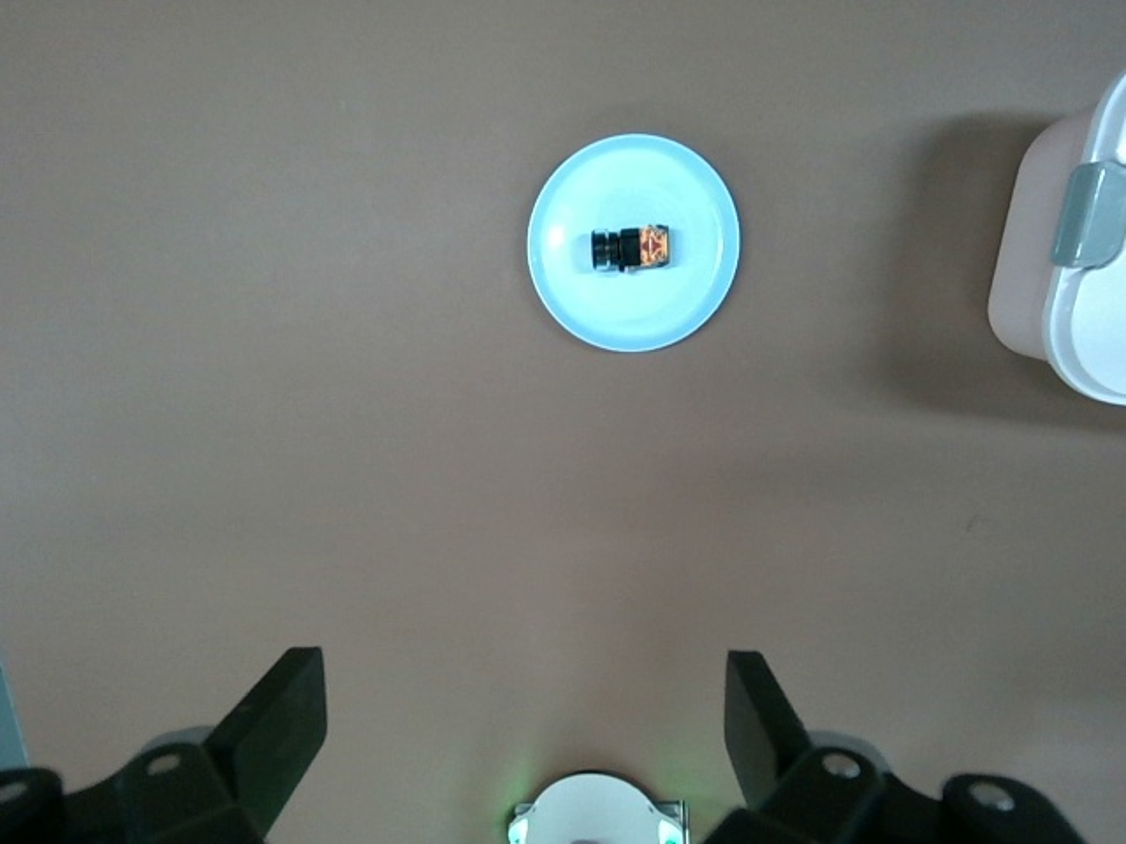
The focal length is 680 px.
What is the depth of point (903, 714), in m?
0.69
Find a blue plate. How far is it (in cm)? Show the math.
Pixel: (627, 180)
Edge pixels: (633, 134), (633, 350)
Apparent span = 350 − 134 = 216 px
Actual span ≈ 18.6 cm
Distance from the camera = focal length × actual span ÷ apparent span = 680 × 18.6 ÷ 216 = 58.6 cm
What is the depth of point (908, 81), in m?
0.57
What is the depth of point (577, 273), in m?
0.62
